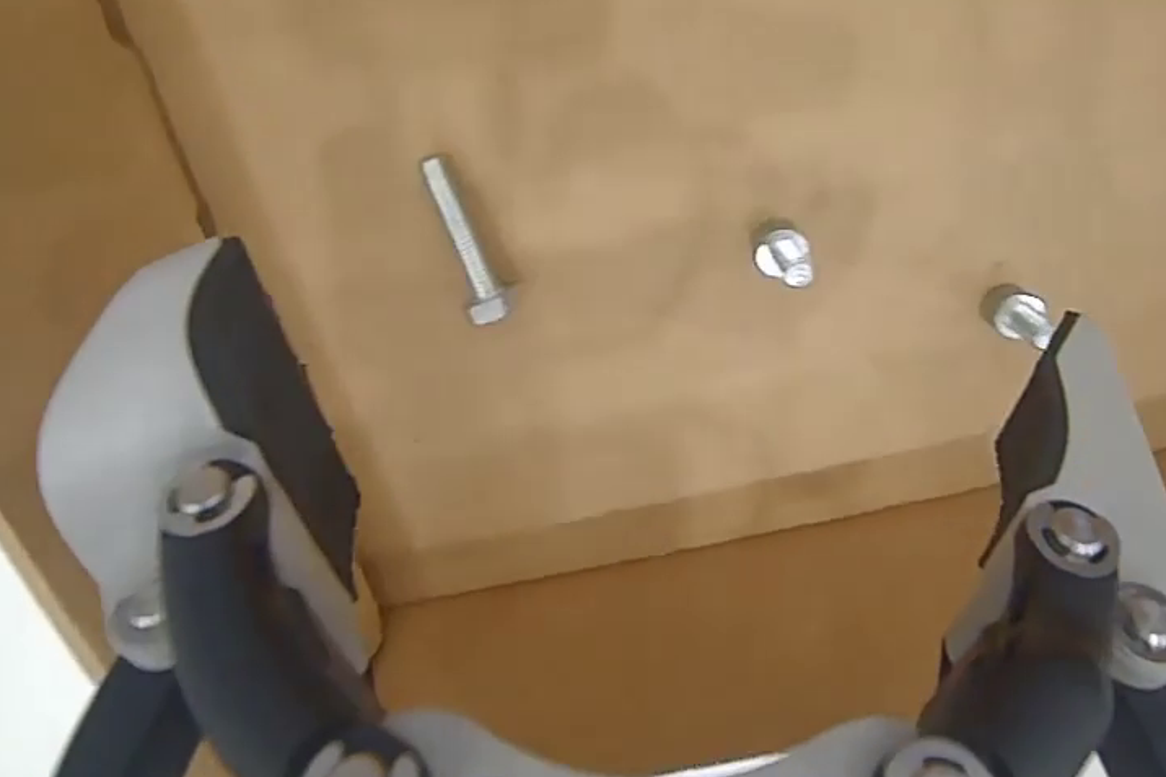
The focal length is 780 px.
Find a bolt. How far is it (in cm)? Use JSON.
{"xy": [489, 302], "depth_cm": 18.8}
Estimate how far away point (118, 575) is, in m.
0.088
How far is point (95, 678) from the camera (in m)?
0.150
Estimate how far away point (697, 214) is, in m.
0.192
